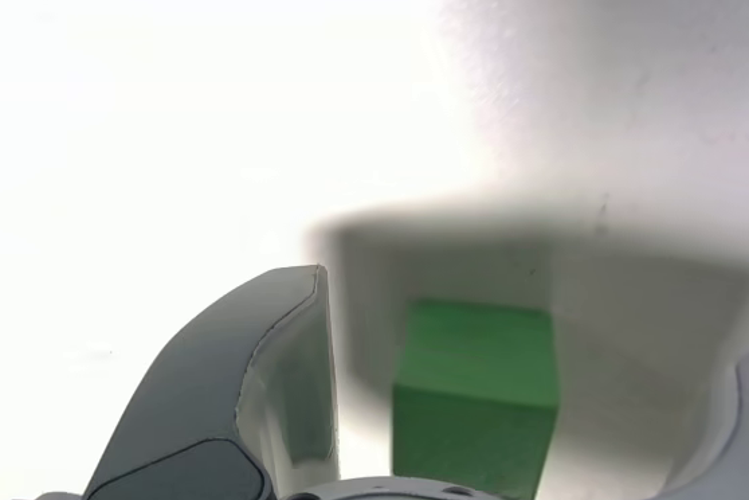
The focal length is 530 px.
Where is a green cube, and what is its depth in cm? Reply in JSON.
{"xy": [477, 395], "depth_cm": 12.8}
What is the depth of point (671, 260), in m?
0.132
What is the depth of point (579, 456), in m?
0.180
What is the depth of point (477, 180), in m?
0.135
